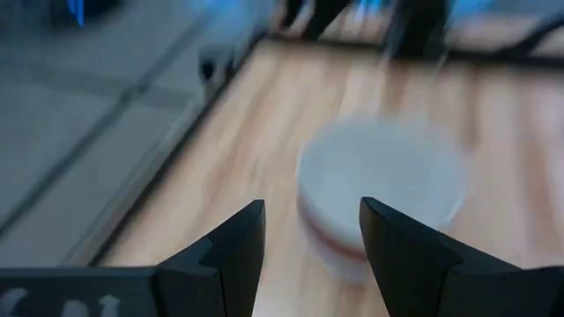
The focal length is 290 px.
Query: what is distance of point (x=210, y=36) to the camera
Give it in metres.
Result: 2.48
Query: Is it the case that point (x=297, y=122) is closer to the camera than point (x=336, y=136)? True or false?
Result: False.
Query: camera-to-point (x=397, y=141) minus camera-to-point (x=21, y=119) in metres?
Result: -1.75
